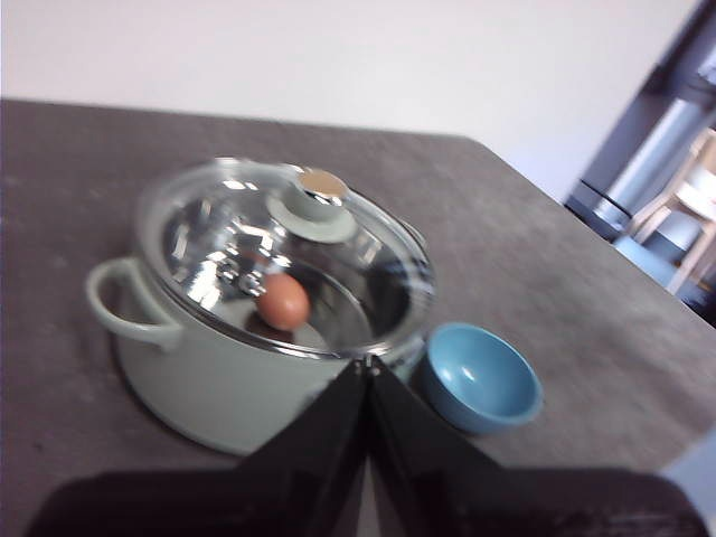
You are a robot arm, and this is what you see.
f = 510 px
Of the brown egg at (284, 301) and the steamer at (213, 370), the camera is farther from the brown egg.
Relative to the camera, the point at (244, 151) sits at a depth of 78 centimeters.
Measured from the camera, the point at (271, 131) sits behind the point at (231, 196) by 43 centimeters.
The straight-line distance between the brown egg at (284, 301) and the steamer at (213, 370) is 12 centimeters.
